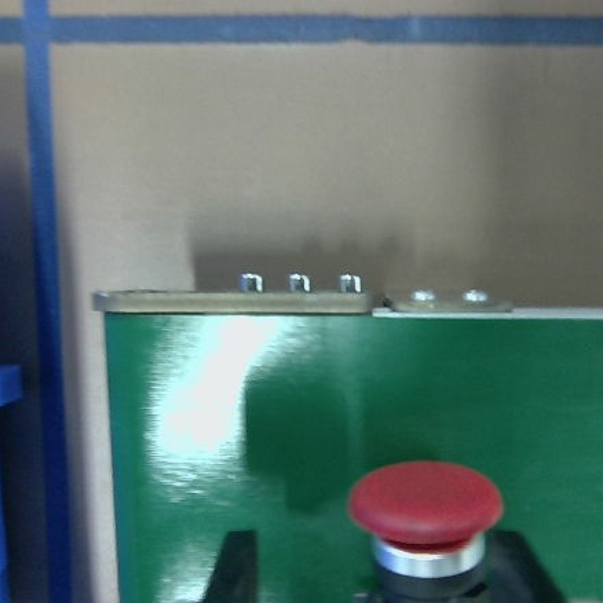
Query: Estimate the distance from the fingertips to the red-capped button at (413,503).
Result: I estimate 1.7 cm.
